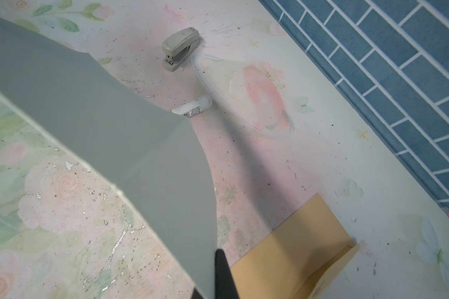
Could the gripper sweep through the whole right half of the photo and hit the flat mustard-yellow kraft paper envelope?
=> yes
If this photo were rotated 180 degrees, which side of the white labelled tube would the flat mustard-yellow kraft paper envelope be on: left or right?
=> left
